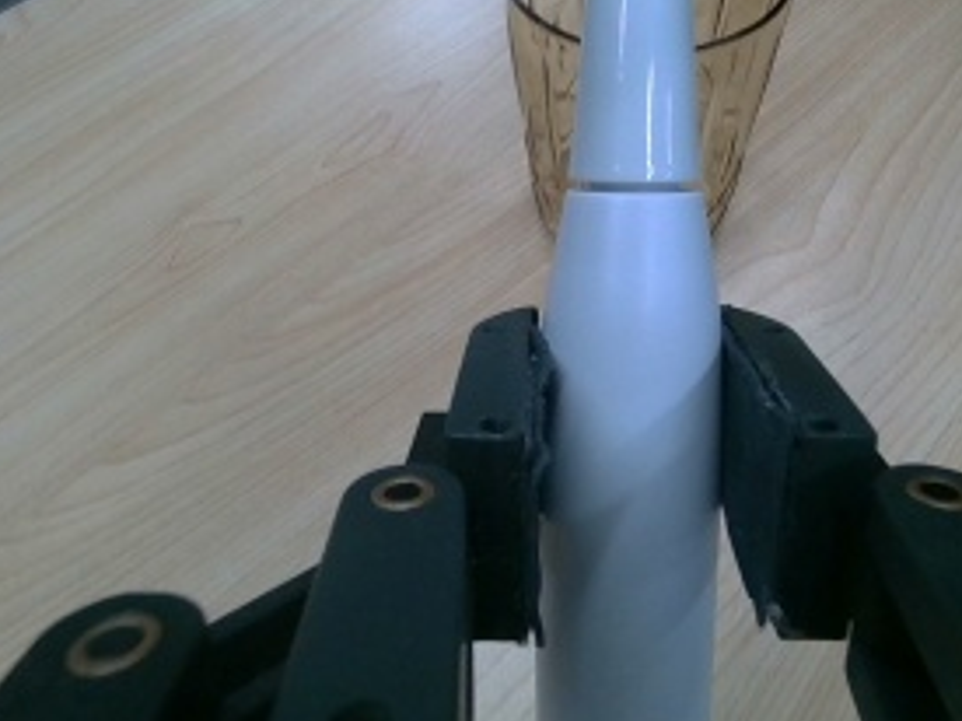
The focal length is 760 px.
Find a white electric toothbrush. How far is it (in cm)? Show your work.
Position in the image: (634, 299)
Edge pixels: (543, 328), (718, 330)
Apparent size = √((718 - 543)² + (330 - 328)²) = 175 px
Physical size ≈ 2.1 cm
Depth = focal length × physical size / apparent size = 760 × 2.1 / 175 = 9.1 cm
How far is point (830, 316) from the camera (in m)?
0.26
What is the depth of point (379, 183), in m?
0.29
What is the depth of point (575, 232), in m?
0.09
